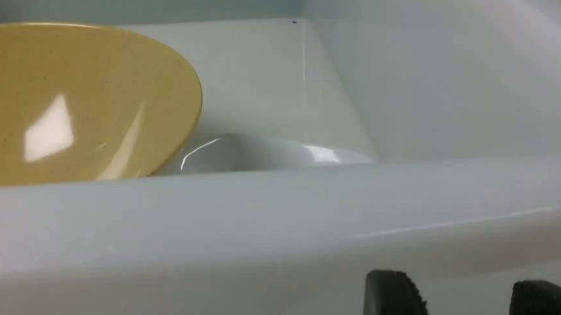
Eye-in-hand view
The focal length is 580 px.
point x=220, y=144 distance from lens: 0.323 meters
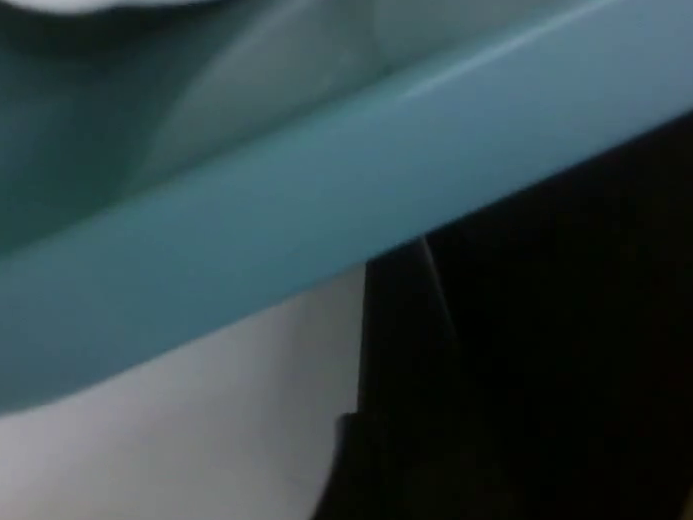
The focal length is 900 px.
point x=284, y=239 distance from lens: 0.079 meters
